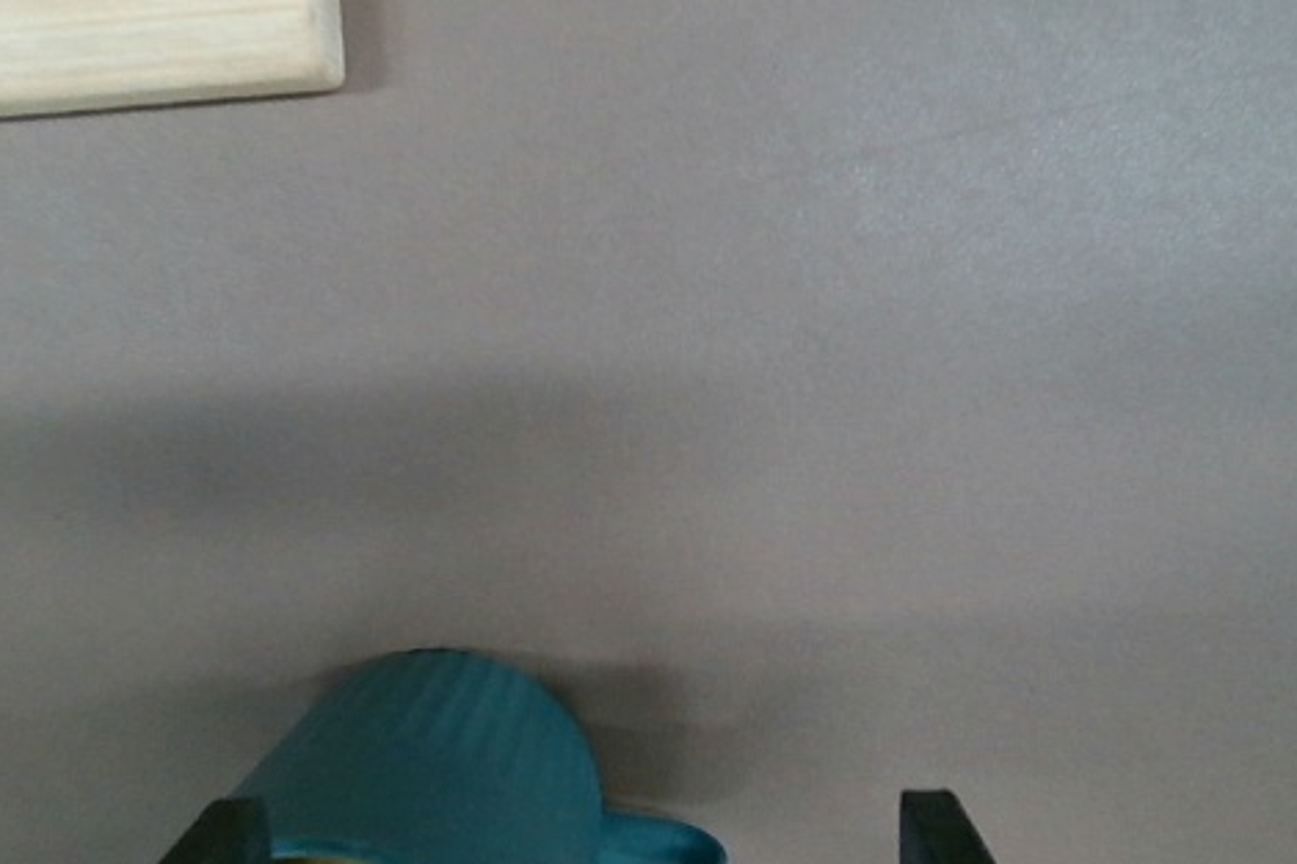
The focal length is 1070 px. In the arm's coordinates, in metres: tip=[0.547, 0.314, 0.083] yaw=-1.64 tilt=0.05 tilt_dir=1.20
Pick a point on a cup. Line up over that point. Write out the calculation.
Cup: pixel (445, 835)
Spot straight below the gripper: (625, 645)
Offset right in the image ≈ -0.026 m
Offset up in the image ≈ -0.010 m
Image right, in the arm's axes = (cos(yaw), sin(yaw)) = (cos(-1.64), sin(-1.64)) = (-0.069, -0.998)
Image up, in the arm's axes = (-sin(yaw), cos(yaw)) = (0.998, -0.069)
Move = offset right * image right + offset up * image up = -0.026 * (-0.069, -0.998) + (-0.010) * (0.998, -0.069) = (-0.008, 0.027) m
Target = tip + move = (0.547, 0.314) + (-0.008, 0.027) = (0.539, 0.341) m
Length of the move = sqrt((-0.008)^2 + 0.027^2) = 0.028 m
Lined up already (within 0.02 m)? 0.028 >= 0.02, so no
